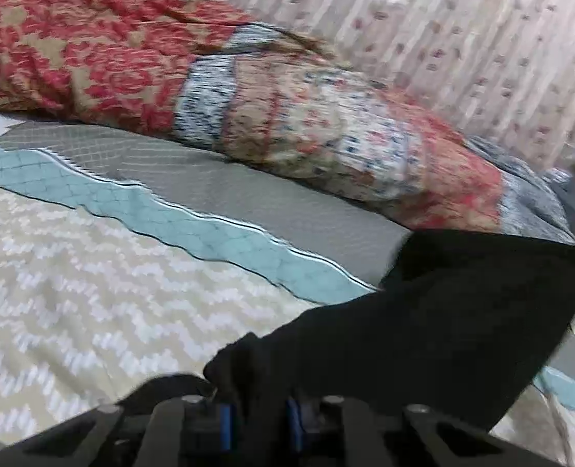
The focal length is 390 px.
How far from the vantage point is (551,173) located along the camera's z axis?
4.165 ft

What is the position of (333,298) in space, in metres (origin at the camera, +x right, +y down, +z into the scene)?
(0.051, 0.072, 0.422)

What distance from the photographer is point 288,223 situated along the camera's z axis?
0.514 meters

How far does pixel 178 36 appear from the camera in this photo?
2.354 feet

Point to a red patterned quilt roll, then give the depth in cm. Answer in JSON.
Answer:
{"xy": [161, 77], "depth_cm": 53.9}

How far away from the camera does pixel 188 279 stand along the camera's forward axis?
0.348m

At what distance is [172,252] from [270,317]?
118 mm

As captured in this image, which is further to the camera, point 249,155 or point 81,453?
point 249,155

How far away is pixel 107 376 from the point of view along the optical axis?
0.711ft

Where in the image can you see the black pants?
[450, 320]

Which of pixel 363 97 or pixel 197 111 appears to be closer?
pixel 197 111

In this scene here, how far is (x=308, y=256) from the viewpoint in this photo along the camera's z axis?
1.540 ft

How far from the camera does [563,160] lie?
4.051 feet

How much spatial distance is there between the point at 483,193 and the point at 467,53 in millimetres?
718

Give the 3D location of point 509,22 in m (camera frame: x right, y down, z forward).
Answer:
(0.765, -0.760, 1.019)

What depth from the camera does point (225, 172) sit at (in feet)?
1.828

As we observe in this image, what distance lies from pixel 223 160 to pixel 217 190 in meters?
0.092

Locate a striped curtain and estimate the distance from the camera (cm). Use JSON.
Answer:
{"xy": [460, 26], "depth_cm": 105.1}

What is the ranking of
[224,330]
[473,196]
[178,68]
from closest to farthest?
[224,330] < [178,68] < [473,196]

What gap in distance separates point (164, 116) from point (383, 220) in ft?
1.321
